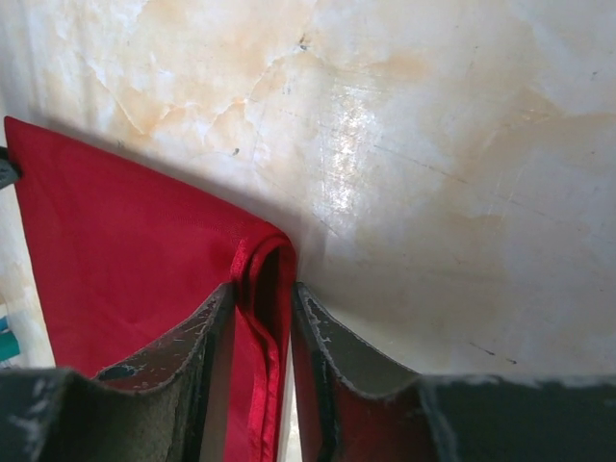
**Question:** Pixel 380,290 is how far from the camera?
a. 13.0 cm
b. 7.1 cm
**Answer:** a. 13.0 cm

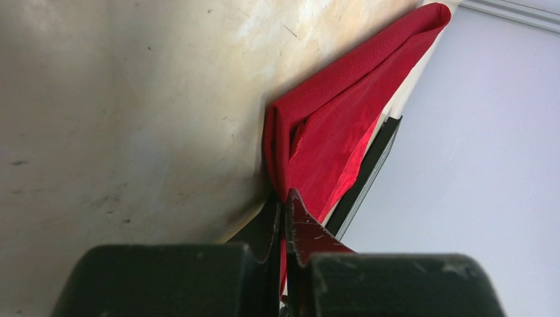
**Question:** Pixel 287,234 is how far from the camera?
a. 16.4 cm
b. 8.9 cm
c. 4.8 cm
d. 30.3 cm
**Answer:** b. 8.9 cm

